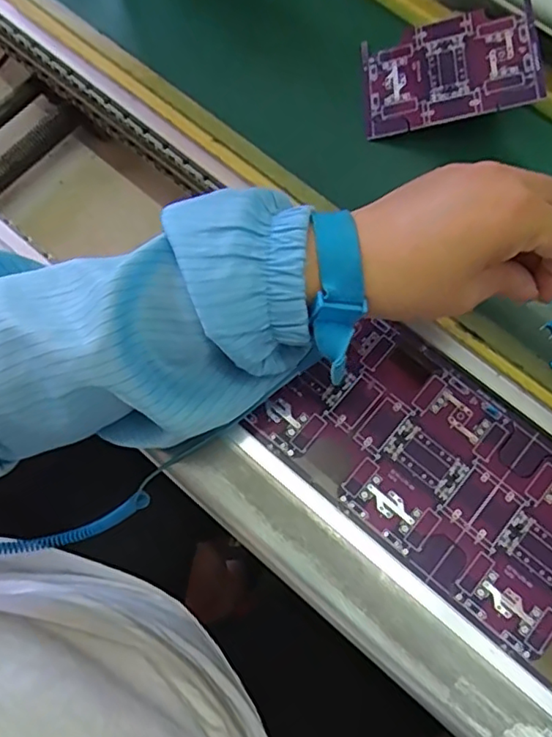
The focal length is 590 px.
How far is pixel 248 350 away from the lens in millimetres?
280

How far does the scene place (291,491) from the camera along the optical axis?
1.076 ft

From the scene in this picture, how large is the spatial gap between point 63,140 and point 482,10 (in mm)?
350

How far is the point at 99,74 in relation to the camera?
420 millimetres

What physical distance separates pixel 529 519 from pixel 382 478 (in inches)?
3.45

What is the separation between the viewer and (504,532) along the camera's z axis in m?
0.33

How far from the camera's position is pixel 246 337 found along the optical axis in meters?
0.27

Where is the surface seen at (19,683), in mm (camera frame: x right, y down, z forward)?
(-107, 132, 246)

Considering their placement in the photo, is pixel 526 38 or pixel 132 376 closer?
pixel 132 376

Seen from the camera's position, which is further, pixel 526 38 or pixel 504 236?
pixel 526 38

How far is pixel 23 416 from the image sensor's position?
0.951 ft

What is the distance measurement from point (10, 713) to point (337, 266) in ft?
0.75

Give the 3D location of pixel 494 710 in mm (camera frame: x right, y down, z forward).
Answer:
(112, 176, 292)

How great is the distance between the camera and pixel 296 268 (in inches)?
10.35

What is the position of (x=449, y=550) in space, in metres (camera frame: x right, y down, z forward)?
(0.098, 0.104, 0.327)

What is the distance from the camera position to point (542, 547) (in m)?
0.33

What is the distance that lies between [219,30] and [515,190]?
13.52 inches

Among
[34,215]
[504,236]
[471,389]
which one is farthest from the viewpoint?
[34,215]

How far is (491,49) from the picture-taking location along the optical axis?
0.40 meters

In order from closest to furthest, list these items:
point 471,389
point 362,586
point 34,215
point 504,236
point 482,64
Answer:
1. point 504,236
2. point 362,586
3. point 471,389
4. point 482,64
5. point 34,215

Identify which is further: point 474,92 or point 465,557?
point 474,92

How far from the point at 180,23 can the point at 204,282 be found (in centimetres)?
34.1

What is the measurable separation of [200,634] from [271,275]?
32.7 cm
